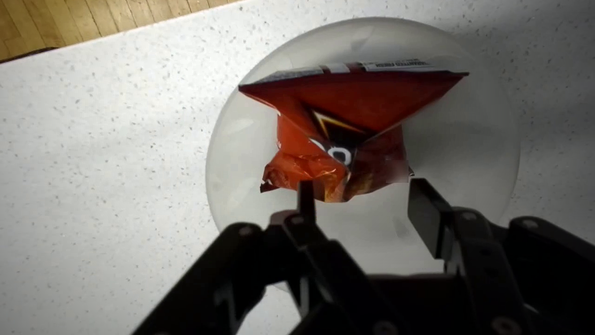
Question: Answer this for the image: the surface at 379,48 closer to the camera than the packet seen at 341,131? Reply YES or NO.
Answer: NO

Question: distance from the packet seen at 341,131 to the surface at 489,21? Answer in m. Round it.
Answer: Measured point to point, the packet seen at 341,131 and the surface at 489,21 are 0.19 meters apart.

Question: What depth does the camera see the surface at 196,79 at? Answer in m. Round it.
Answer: The distance from the camera to the surface at 196,79 comes out to 0.27 meters.

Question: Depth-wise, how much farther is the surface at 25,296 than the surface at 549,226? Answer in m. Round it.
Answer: Relative to the camera, the surface at 25,296 is deeper than the surface at 549,226 by 0.23 meters.

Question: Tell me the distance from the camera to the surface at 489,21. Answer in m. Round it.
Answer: The surface at 489,21 lies at roughly 0.26 meters from the camera.

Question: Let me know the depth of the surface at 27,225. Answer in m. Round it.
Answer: The camera is separated from the surface at 27,225 by 0.31 meters.

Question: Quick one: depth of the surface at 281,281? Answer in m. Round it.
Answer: From where the picture was taken, the surface at 281,281 is about 0.12 meters away.

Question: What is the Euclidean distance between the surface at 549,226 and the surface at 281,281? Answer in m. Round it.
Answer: From the surface at 549,226 to the surface at 281,281 it is 0.09 meters.

